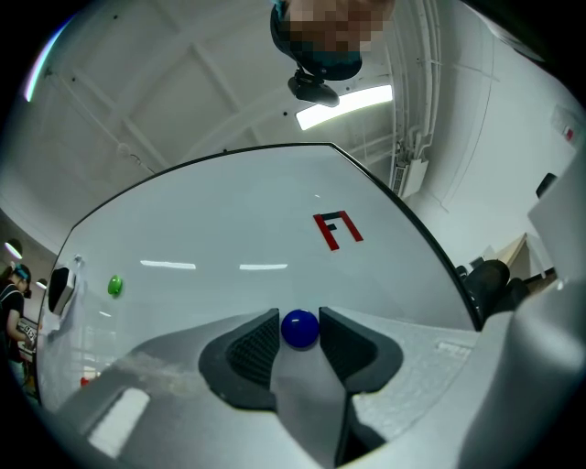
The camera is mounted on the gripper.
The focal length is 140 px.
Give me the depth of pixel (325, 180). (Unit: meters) Somewhere near 0.232 m.
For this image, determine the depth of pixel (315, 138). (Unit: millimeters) Approximately 1927 mm.
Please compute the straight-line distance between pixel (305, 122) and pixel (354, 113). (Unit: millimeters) About 1309 mm.
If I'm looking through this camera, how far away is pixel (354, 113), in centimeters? The depth is 166.4 cm.
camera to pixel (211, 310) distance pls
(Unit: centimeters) The depth is 10.4 cm.
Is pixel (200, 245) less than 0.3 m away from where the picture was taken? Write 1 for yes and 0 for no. 1
